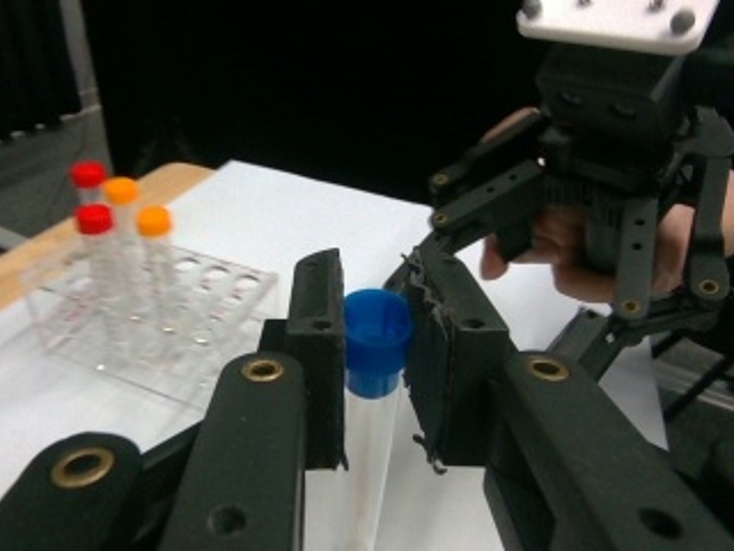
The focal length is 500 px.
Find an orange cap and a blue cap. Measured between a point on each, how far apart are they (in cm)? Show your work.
Orange cap: pixel (154, 221), depth: about 30.1 cm
Blue cap: pixel (377, 308), depth: about 10.0 cm
Offset in the image plane: about 12.1 cm
Depth offset = 30.1 - 10.0 = 20.1 cm
Total distance = sqrt(offset in the image plane^2 + depth offset^2) = sqrt(12.1^2 + 20.1^2) = 23.5 cm
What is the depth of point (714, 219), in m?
0.165
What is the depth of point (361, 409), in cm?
10.1
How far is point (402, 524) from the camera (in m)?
0.279
